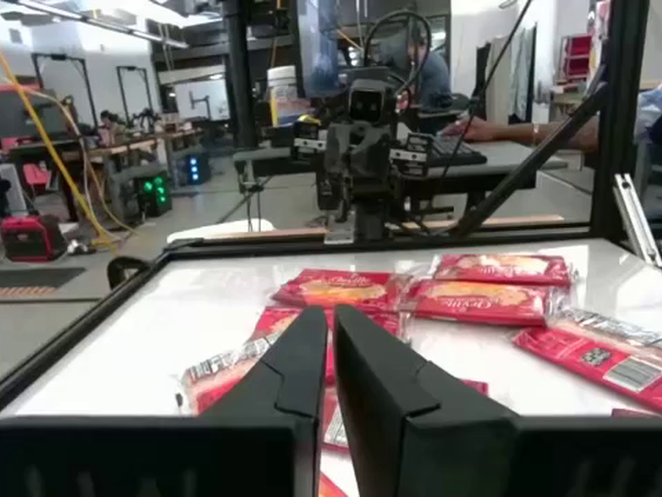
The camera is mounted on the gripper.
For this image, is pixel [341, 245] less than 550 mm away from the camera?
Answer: No
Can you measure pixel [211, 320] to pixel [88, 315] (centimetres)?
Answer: The direct distance between pixel [211, 320] and pixel [88, 315] works out to 17 cm.
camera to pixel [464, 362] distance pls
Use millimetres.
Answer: Pixel [464, 362] appears at a camera distance of 430 mm.
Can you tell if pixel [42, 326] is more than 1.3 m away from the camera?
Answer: Yes
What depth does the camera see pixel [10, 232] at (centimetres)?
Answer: From the viewpoint of this photo, pixel [10, 232] is 375 cm away.
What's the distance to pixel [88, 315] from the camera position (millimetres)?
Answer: The distance between the lens and pixel [88, 315] is 557 mm.
